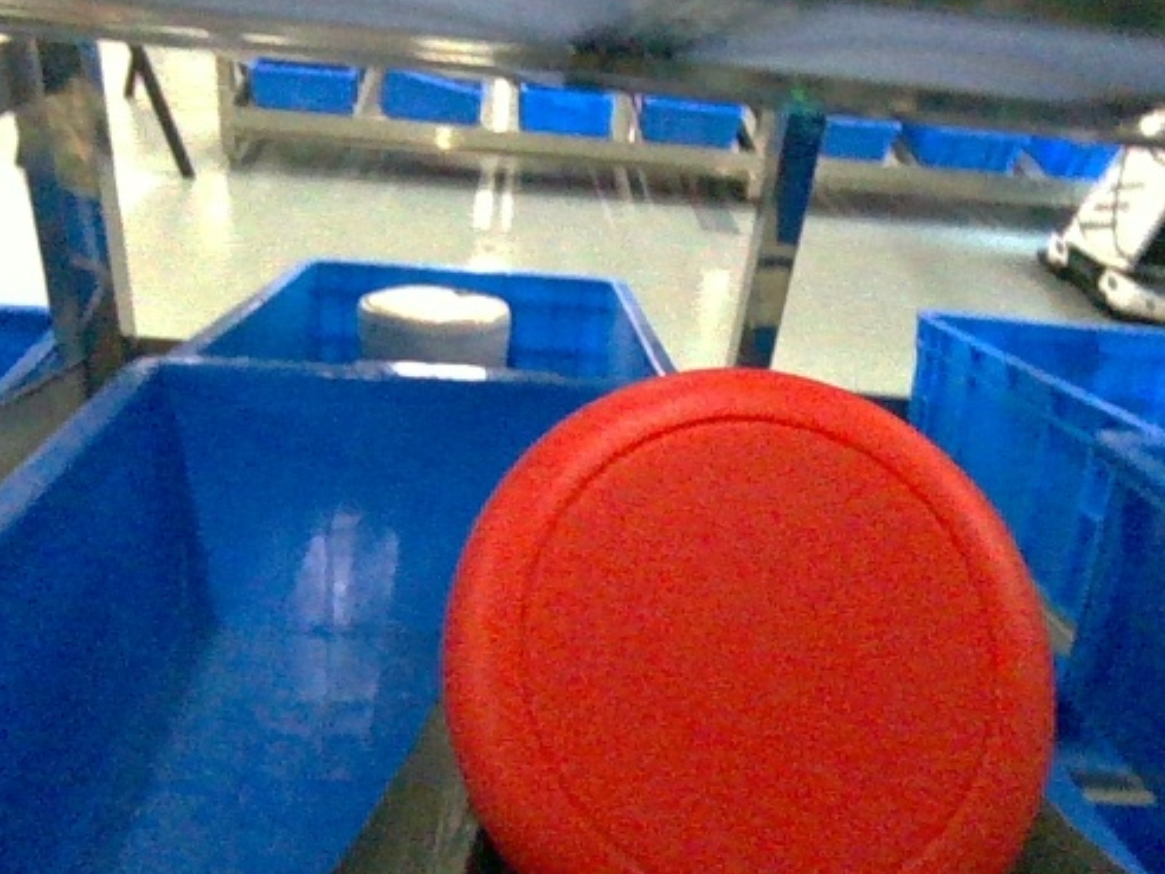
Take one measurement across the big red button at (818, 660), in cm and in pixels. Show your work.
Real size ≈ 4.1 cm
Edges: (443, 660), (1050, 660)
Apparent size = 1050 - 443 = 607 px
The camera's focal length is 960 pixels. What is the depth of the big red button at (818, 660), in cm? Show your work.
Depth = focal length × real size / apparent size = 960 × 4.1 / 607 = 6.5 cm
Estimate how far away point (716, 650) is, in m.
0.06
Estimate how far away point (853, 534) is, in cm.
6.4
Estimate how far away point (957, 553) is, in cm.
6.5
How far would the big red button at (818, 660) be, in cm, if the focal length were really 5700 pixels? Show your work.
Depth = focal length × real size / apparent size = 5700 × 4.1 / 607 = 38.5 cm
